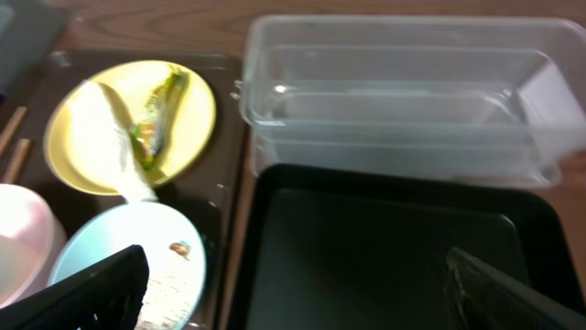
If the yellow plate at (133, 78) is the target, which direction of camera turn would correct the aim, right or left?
Left.
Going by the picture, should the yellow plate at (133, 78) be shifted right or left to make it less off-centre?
Right.
